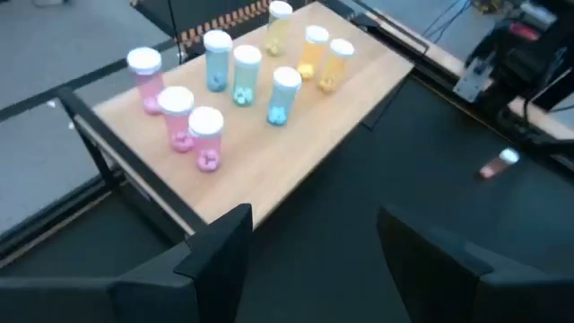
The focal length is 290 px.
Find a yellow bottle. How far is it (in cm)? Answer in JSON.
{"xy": [316, 32], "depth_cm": 32.7}
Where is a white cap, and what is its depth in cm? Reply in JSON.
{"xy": [144, 57], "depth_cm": 24.5}
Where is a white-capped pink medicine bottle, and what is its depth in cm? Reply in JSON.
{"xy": [176, 97], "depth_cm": 23.4}
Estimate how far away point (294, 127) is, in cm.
31.3
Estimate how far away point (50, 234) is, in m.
0.340
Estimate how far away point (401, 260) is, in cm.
8.6
